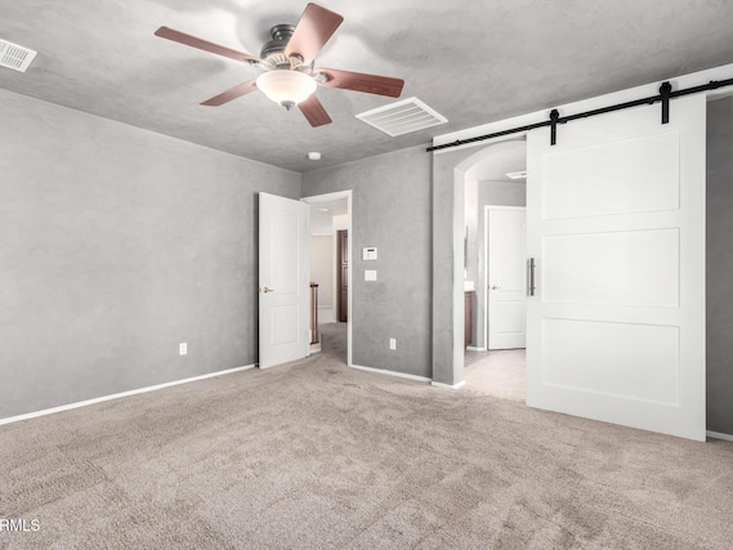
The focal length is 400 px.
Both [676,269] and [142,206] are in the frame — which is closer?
[676,269]

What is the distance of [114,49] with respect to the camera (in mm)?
2411

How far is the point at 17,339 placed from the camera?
3.00m

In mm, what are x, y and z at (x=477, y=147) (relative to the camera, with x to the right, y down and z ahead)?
(1055, -1216, 3814)

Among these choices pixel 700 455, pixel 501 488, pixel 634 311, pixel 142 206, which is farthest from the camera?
pixel 142 206

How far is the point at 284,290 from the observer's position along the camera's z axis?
16.5 feet

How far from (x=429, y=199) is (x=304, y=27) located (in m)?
2.70

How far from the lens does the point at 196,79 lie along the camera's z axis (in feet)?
9.16

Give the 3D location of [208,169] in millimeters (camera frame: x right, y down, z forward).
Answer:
(-1732, -1152, 4318)

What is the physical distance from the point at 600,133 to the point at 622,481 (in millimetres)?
2427

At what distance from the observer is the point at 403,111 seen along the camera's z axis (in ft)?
11.0

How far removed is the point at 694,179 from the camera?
2.73 m

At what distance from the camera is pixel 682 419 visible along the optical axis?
2.79m

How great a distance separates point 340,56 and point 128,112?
6.81ft

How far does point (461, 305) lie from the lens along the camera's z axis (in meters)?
4.10

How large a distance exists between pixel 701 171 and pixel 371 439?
2.86 meters

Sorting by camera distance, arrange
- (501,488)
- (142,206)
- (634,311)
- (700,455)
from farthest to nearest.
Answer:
(142,206), (634,311), (700,455), (501,488)

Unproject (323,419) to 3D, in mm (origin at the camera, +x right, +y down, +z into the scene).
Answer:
(-333, 1123, 3091)

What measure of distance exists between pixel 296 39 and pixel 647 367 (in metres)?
3.14

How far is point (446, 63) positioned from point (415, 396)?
2746 millimetres

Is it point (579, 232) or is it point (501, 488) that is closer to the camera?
point (501, 488)

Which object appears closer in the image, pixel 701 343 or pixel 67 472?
pixel 67 472

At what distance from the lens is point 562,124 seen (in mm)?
3251
